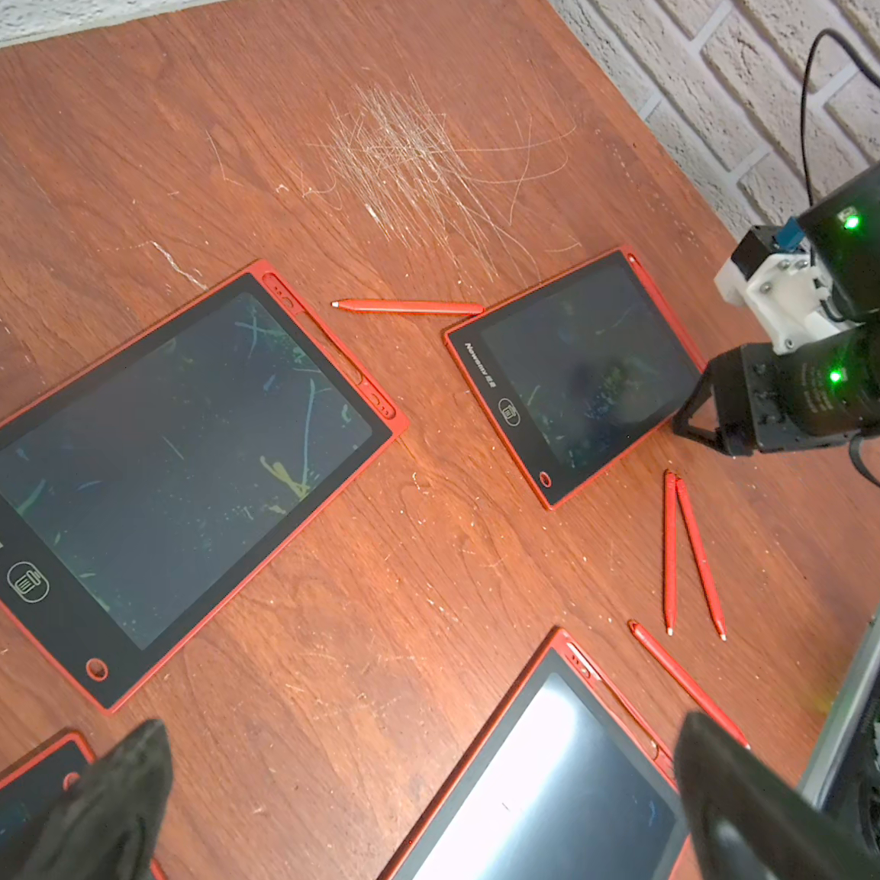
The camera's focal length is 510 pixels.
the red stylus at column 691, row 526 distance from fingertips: 0.360 m
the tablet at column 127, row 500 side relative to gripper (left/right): Left
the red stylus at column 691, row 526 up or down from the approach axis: Down
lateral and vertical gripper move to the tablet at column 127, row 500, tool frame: Left by 0.162 m / down by 0.064 m
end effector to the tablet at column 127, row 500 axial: 0.170 m
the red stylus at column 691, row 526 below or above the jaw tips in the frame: Above
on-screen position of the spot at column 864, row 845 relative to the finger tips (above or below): Below
